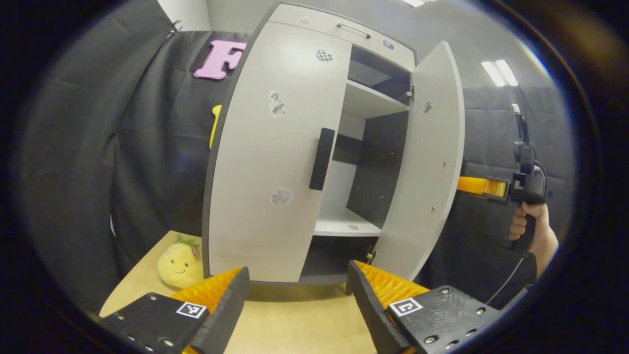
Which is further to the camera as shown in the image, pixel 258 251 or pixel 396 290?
pixel 258 251

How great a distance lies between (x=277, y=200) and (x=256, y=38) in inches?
19.89

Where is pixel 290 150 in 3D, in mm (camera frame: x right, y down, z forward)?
(-55, -71, 430)

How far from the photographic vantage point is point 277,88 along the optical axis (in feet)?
1.307

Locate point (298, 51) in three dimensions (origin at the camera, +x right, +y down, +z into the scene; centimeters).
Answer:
(-3.2, -38.7, 39.6)

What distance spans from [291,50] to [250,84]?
0.164 metres

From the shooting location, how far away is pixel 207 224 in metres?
0.392

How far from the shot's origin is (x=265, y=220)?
438mm

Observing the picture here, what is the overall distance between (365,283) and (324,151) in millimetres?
358

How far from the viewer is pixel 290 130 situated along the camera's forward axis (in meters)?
0.423

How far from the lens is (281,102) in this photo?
1.334 ft

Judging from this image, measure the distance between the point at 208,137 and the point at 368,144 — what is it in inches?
30.00

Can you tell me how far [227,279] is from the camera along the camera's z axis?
112mm

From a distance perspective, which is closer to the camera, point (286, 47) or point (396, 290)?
point (396, 290)

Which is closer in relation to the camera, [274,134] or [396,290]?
[396,290]

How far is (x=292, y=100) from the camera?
1.359ft

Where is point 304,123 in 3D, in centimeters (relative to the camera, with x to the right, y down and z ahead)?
(-2.2, -14.5, 43.1)

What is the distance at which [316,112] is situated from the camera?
17.19 inches

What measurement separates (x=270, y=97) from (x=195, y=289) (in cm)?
43.5

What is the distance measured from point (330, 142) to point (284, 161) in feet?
0.395

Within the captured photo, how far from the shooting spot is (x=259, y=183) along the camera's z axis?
420 mm
